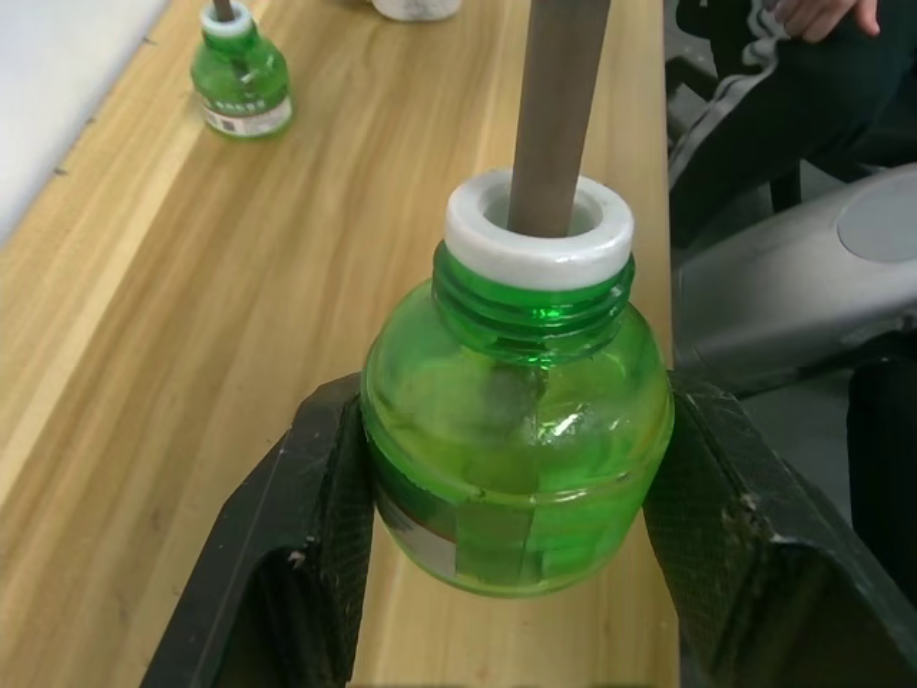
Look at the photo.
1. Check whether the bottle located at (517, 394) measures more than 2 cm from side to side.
yes
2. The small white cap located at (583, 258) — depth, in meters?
Looks like 0.061 m.
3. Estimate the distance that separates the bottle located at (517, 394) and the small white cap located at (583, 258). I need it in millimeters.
Best guess: 17 mm.
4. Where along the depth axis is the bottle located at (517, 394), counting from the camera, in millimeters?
Somewhere near 67 mm.
